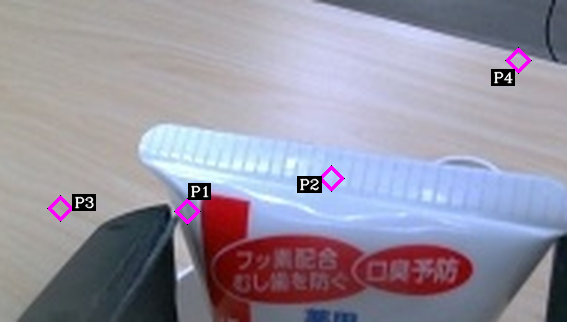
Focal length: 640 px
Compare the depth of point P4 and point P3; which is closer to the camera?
point P3
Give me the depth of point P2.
~90 millimetres
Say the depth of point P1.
~80 millimetres
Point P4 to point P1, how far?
~338 millimetres
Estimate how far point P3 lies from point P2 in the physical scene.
~255 millimetres
